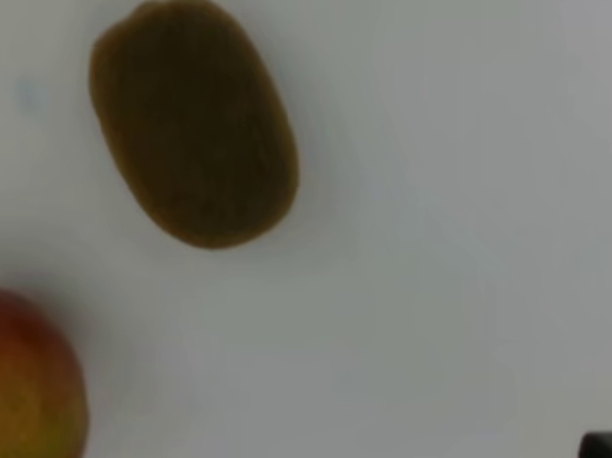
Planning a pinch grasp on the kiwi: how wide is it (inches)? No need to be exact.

2 inches

